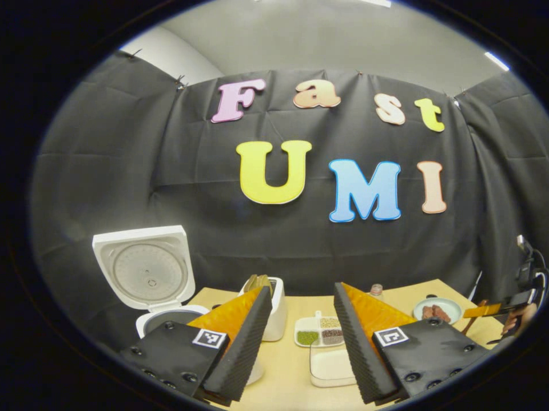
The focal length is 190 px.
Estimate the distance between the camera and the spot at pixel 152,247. 13.8 in
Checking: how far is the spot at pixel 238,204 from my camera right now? 33.1 in
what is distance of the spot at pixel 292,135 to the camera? 32.1 in
